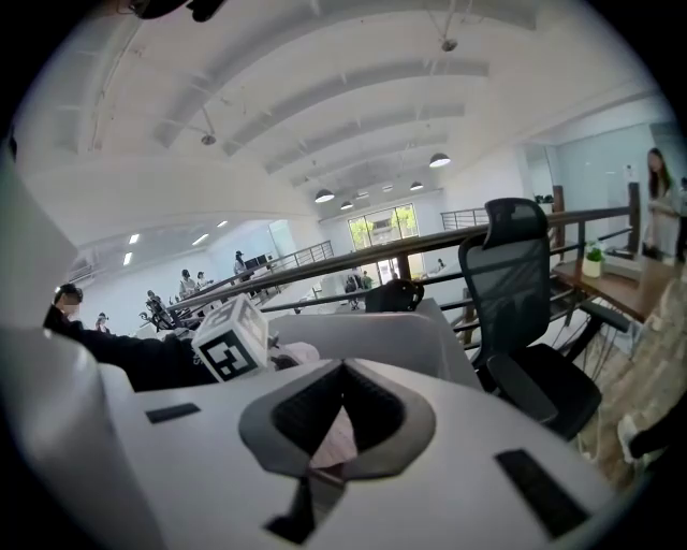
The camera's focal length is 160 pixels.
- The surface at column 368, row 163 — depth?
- 5.1 metres.
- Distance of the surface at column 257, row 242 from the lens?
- 5.4 metres.
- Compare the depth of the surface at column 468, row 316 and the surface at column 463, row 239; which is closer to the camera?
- The surface at column 463, row 239.
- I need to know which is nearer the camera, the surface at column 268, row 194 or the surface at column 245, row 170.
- The surface at column 245, row 170.
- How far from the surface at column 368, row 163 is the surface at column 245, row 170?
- 4.0 metres.
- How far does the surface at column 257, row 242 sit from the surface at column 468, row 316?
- 6.3 metres.
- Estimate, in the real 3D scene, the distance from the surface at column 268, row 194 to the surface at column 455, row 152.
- 6.0 metres.
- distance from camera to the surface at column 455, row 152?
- 3.8 metres.
